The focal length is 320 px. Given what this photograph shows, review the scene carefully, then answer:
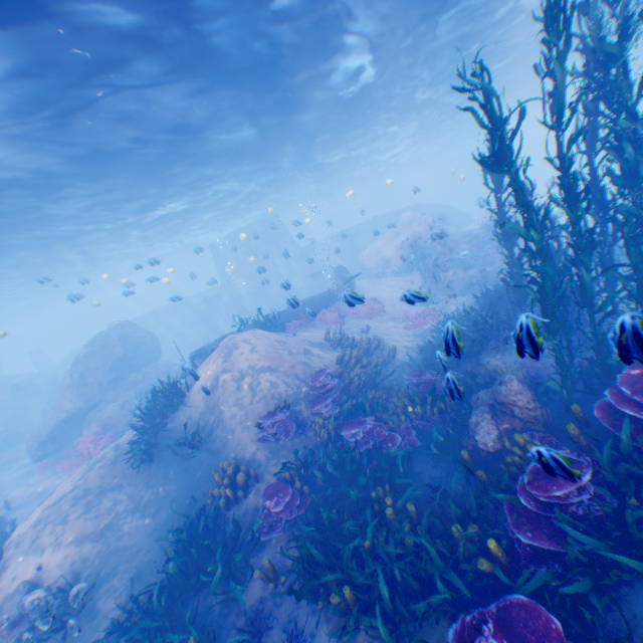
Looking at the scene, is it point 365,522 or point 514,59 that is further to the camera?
point 514,59

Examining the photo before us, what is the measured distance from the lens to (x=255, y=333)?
12.7 meters

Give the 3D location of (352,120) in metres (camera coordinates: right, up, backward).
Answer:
(2.01, 13.22, -21.09)

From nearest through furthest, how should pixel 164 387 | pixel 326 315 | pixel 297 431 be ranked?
pixel 297 431, pixel 164 387, pixel 326 315

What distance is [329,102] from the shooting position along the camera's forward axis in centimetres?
1720

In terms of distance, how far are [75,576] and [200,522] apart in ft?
11.5

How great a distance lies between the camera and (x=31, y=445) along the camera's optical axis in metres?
16.5

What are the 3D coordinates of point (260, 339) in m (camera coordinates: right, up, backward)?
(-2.31, -0.67, -12.23)

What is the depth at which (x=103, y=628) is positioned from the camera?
252 inches

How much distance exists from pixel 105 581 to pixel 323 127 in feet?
75.4

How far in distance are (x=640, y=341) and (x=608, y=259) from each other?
19.2 ft

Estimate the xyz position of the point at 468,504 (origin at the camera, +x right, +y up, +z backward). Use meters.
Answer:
(2.79, -3.47, -6.09)

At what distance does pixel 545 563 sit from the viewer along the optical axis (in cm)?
466

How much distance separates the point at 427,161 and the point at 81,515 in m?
60.4

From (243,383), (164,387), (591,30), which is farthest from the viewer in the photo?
(164,387)

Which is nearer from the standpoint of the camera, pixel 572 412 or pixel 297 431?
pixel 572 412

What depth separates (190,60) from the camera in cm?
1027

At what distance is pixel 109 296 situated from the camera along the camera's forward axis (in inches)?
3086

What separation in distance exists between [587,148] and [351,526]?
944 centimetres

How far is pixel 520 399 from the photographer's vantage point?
727cm

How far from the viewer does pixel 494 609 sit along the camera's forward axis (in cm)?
412

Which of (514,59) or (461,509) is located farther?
(514,59)

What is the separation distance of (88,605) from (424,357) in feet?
39.4
